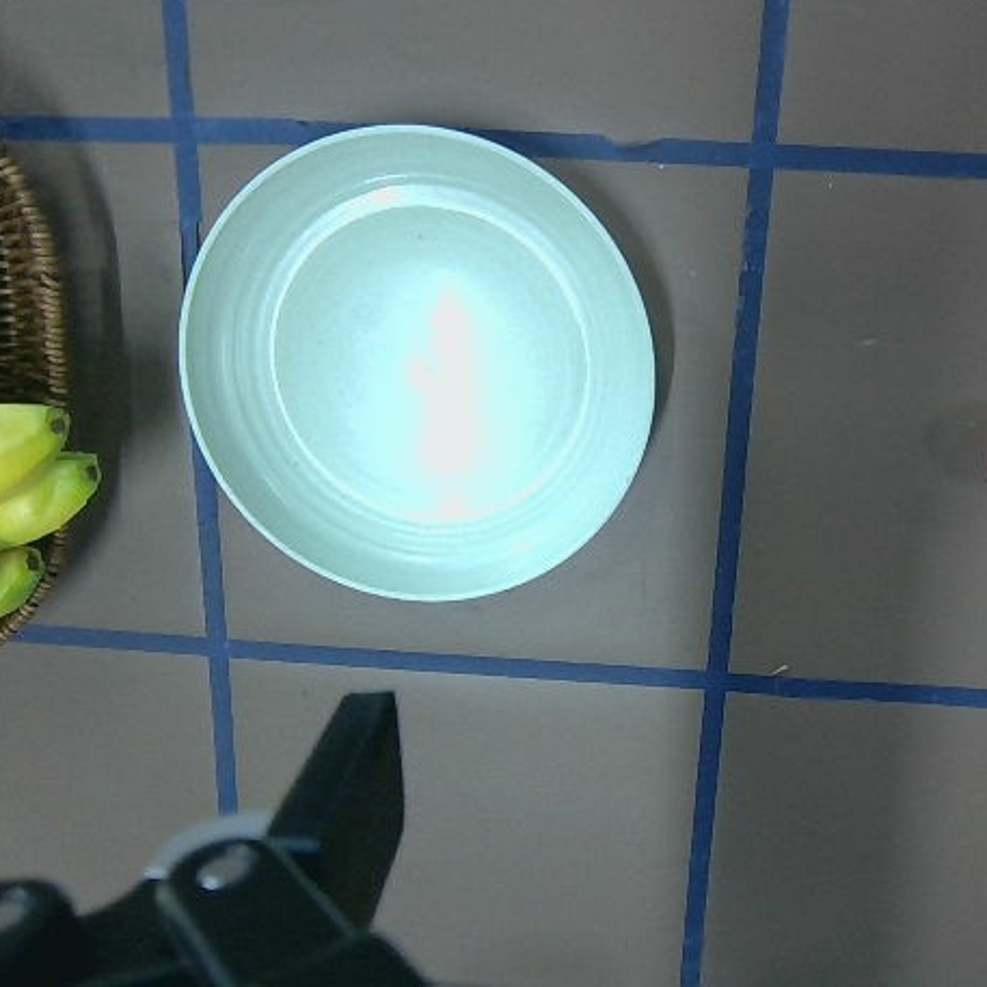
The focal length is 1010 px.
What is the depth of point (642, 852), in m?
0.503
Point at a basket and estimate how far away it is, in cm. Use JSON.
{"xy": [3, 355], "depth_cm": 43.6}
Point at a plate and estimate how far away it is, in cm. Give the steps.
Location: (417, 350)
Edge pixels: (180, 362), (653, 362)
Apparent size = 653 − 180 = 473 px
Actual size ≈ 19.4 cm
Depth = focal length × actual size ÷ apparent size = 1010 × 19.4 ÷ 473 = 41.4 cm
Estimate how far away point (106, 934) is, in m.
0.097
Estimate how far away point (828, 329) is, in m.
0.425
